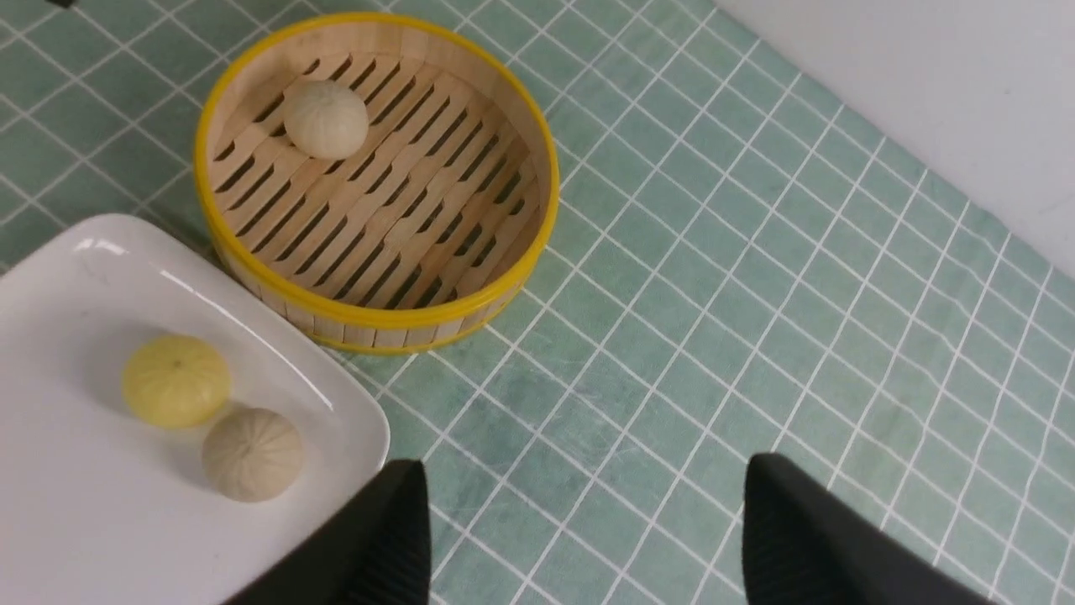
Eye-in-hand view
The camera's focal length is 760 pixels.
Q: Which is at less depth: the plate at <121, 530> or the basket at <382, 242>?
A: the plate
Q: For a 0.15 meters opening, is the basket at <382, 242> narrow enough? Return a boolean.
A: false
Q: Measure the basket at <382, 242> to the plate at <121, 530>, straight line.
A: 0.222 meters
